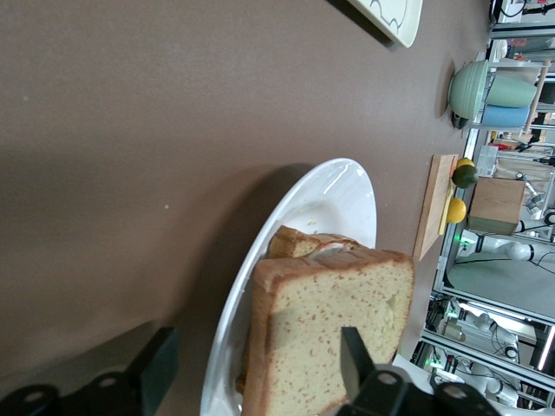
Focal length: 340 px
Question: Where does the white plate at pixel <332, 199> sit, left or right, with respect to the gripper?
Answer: right

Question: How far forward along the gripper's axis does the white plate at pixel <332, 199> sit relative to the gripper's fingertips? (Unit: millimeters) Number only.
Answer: 88

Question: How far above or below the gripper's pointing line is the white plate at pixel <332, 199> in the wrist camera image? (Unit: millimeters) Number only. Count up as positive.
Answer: 64

